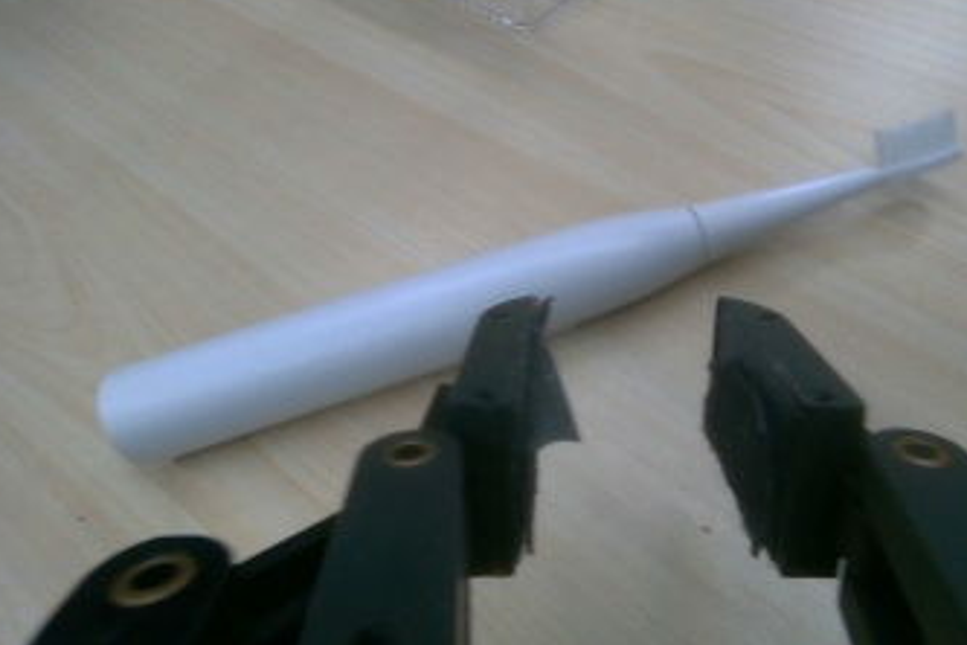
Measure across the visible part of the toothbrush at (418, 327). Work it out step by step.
True size ≈ 23.2 cm
Edge pixels: (103, 426), (951, 160)
Apparent size = √((951 - 103)² + (426 - 160)²) = 889 px
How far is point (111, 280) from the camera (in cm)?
19.7
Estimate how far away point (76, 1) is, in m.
0.283
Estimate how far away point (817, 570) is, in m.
0.077
